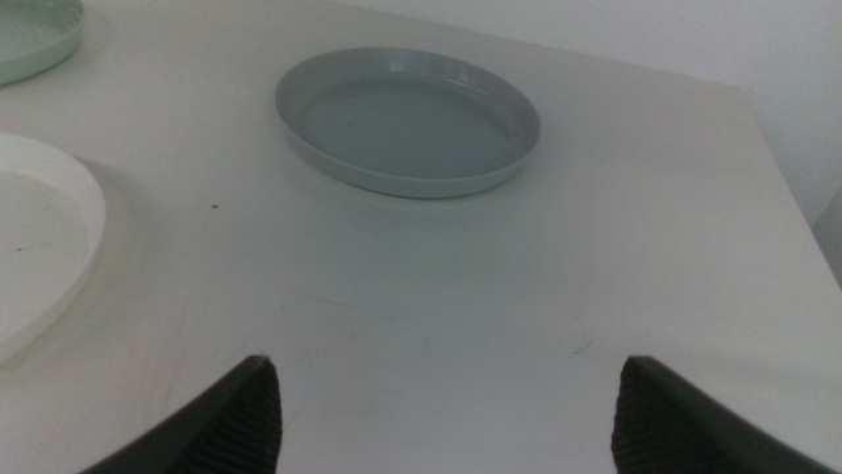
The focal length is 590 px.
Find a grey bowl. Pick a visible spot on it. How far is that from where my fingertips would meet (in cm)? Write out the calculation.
Where the fingertips would meet: at (449, 400), depth ≈ 11.9 cm
Grey bowl: at (408, 123), depth ≈ 43.5 cm
Ahead = object depth − fingertip depth = 43.5 − 11.9 = 31.6 cm
Right of the fingertips ≈ -1.0 cm
Down from the fingertips ≈ -11.8 cm
Total distance = √(ahead² + right² + down²) = √(31.6² + (-1.0)² + (-11.8)²) = 33.7 cm
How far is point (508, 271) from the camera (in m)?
0.325
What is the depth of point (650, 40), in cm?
56.9
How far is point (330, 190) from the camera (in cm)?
36.3
